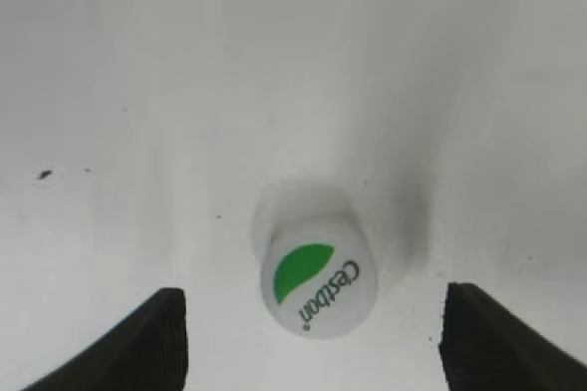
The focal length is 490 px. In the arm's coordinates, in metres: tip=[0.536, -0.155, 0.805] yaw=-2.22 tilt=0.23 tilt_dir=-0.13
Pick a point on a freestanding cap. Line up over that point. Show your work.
Freestanding cap: pixel (318, 283)
Spot straight below the gripper: (317, 318)
Error right in the image ≈ 0.001 m
Error up in the image ≈ 0.009 m
Image right, in the arm's axes = (cos(yaw), sin(yaw)) = (cos(-2.22), sin(-2.22)) = (-0.605, -0.797)
Image up, in the arm's axes = (-sin(yaw), cos(yaw)) = (0.797, -0.605)
Move = error right * image right + error up * image up = 0.001 * (-0.605, -0.797) + 0.009 * (0.797, -0.605) = (0.007, -0.006) m
Goal = tip + move = (0.536, -0.155) + (0.007, -0.006) = (0.543, -0.161) m
Distance to move = sqrt(0.007^2 + (-0.006)^2) = 0.009 m
Lined up already (within 0.02 m)? 0.009 < 0.02, so yes
